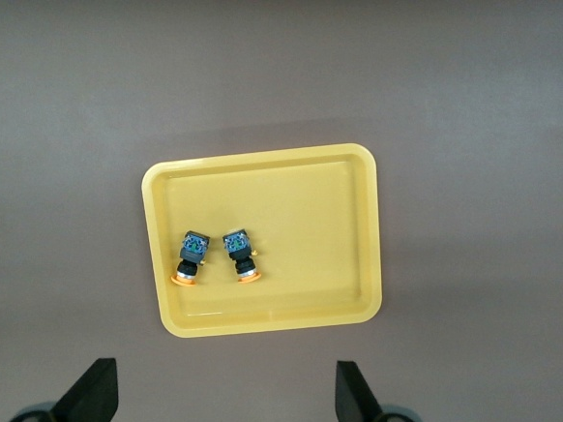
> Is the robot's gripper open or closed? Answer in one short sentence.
The gripper is open.
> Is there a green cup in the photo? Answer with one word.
No
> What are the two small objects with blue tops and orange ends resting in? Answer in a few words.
A yellow tray
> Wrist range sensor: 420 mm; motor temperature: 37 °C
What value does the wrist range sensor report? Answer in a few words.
420 mm
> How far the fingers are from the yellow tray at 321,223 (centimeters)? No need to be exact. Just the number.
42
